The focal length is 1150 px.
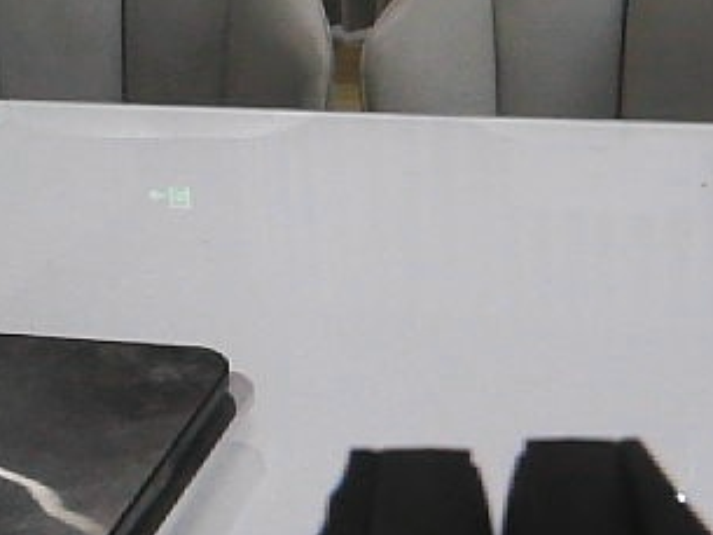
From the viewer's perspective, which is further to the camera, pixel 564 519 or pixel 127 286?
pixel 127 286

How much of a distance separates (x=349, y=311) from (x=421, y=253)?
0.265ft

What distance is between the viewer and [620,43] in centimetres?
114.1

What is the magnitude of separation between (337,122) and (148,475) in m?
0.523

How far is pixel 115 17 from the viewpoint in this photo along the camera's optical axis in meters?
1.262

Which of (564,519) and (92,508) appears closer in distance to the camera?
(564,519)

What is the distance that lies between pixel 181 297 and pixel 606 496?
0.529 m

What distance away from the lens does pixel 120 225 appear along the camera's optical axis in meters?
0.725

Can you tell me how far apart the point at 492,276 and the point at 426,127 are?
27.6 centimetres

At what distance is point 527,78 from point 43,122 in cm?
47.7

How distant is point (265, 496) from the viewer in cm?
45.6

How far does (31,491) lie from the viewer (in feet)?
1.330

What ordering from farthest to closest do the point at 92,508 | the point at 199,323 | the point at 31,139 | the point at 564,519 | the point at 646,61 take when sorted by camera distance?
the point at 646,61 → the point at 31,139 → the point at 199,323 → the point at 92,508 → the point at 564,519

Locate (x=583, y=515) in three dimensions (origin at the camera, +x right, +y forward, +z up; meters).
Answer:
(0.021, 0.108, -0.023)

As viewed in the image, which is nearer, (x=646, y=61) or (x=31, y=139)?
(x=31, y=139)

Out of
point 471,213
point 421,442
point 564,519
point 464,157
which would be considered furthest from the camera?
point 464,157

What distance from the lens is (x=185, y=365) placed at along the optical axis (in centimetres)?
47.5

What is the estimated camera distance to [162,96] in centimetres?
125.4

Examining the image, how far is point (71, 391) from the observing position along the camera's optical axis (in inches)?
18.25

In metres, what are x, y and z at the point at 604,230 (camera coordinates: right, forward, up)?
(0.148, 0.676, 0.022)

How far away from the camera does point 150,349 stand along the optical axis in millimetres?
492

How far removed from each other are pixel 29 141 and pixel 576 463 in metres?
0.822

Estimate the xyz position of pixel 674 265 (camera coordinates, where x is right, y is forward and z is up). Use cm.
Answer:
(17.7, 62.7, 0.1)
